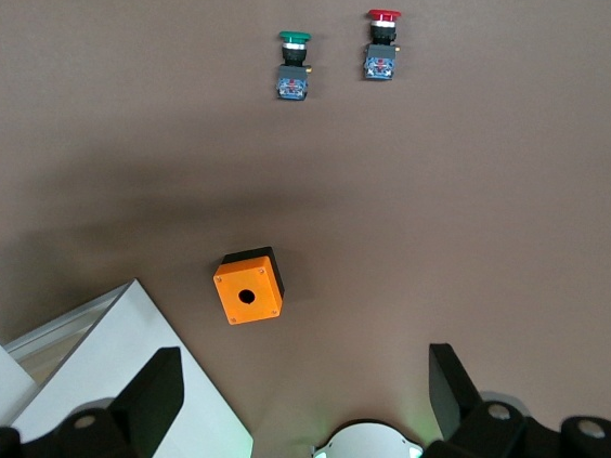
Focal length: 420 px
Are my fingertips within 60cm of the small orange box at (248, 284)? Yes or no?
=> Yes
